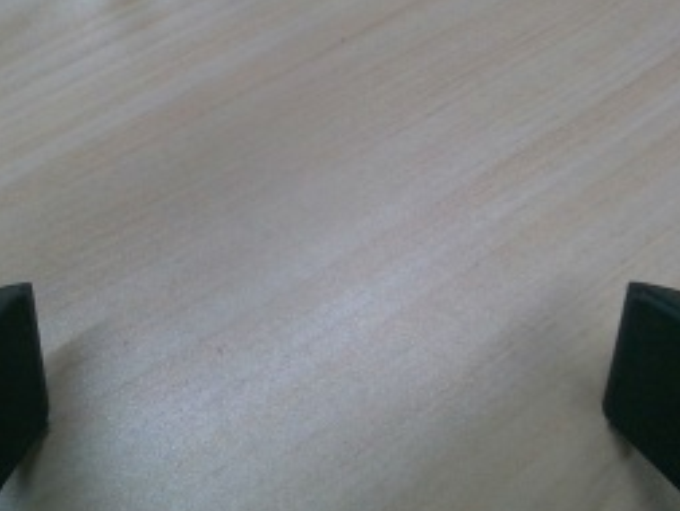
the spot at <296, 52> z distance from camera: 14.1 centimeters
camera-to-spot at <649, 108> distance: 14.3 centimeters
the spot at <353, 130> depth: 13.2 centimeters
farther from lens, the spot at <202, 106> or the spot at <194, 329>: the spot at <202, 106>
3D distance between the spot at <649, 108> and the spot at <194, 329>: 11.4 centimeters
